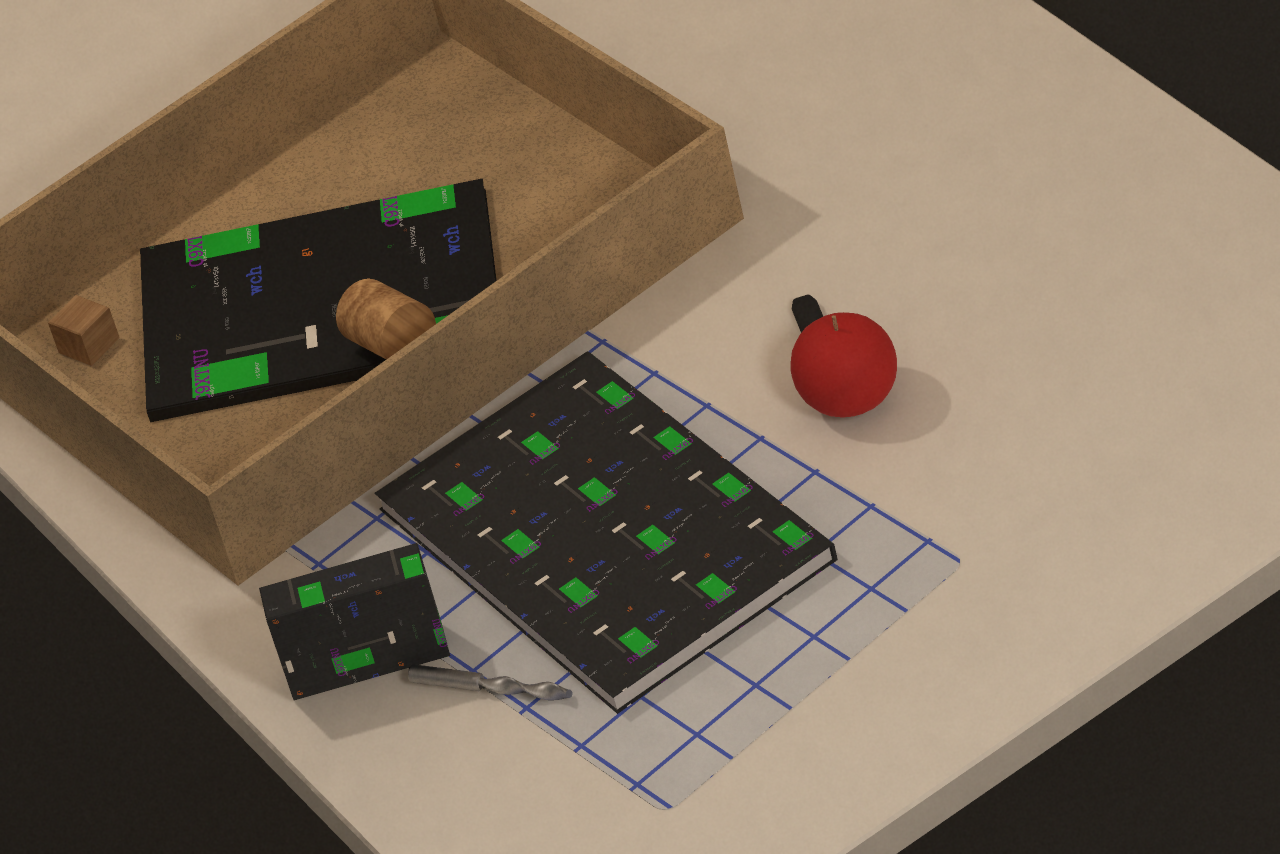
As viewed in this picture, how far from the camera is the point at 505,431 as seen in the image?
2.853 meters

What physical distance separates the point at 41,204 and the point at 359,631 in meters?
0.426

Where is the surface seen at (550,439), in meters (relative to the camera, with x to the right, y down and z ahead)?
(-0.053, 0.007, 2.841)

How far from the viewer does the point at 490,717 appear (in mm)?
2712

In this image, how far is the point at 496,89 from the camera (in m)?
3.098

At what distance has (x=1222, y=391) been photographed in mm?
2791

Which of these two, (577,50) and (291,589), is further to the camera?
(577,50)

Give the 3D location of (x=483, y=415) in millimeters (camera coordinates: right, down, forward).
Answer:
(-93, -7, 2887)

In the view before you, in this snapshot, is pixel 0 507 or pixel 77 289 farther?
pixel 0 507

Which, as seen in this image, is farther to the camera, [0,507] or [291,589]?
[0,507]

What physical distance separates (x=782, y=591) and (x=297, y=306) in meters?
0.408

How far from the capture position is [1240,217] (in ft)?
9.491

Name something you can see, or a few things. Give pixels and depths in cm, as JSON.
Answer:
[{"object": "book", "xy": [605, 530], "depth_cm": 277.9}]

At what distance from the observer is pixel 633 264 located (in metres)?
2.923

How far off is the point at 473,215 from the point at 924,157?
0.923ft

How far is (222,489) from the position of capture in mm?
2777

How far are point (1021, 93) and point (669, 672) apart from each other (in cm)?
50.7

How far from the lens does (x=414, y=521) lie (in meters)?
2.813
